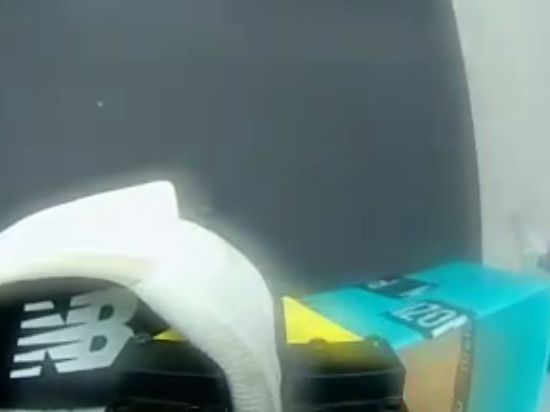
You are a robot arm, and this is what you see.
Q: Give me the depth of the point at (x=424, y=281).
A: Roughly 0.409 m.
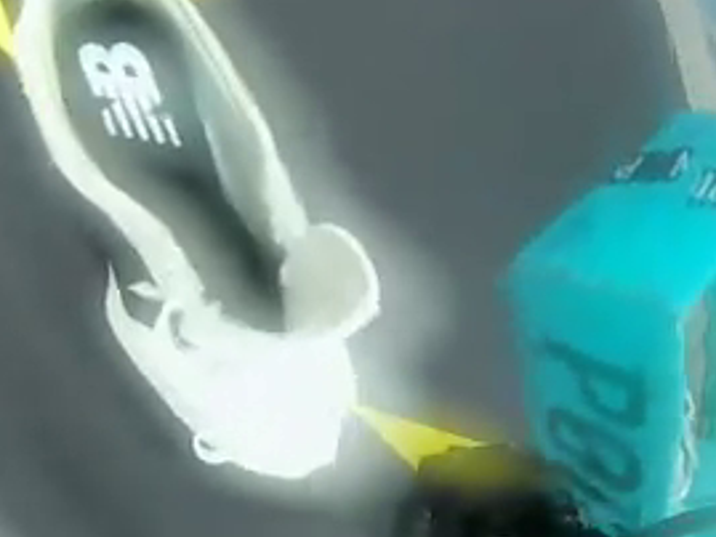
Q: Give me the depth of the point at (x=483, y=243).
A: Roughly 0.387 m.
